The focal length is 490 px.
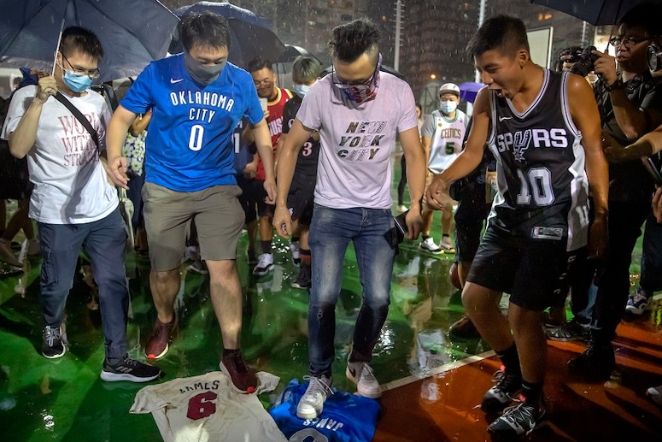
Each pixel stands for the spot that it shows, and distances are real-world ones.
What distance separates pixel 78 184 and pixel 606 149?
11.5 feet

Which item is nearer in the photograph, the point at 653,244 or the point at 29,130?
the point at 29,130

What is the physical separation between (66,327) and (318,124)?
114 inches

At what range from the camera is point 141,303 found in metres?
4.74

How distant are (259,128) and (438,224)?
5267mm

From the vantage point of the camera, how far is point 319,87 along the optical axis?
10.3 feet

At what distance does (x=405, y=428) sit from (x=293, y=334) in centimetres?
151

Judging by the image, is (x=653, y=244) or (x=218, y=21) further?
(x=653, y=244)

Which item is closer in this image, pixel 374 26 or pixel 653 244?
pixel 374 26

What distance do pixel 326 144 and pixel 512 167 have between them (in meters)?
1.16

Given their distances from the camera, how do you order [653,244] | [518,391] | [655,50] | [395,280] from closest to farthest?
[655,50] < [518,391] < [653,244] < [395,280]

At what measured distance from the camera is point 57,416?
2957 millimetres

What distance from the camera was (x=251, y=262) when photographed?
5.97 m

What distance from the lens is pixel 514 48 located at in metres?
2.70

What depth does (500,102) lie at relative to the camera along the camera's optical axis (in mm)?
2890

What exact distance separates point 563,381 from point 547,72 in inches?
86.8

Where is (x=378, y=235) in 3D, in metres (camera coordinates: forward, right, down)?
(3.20, 0.31, 0.10)

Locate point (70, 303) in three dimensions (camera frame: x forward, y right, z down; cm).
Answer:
(469, -254, 80)

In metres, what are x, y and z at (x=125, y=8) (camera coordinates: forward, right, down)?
(3.80, -1.61, -1.66)

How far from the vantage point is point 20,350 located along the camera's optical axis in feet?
12.4

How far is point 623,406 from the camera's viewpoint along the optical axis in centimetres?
328

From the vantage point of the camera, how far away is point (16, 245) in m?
6.43

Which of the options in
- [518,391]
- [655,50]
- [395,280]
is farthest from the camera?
[395,280]
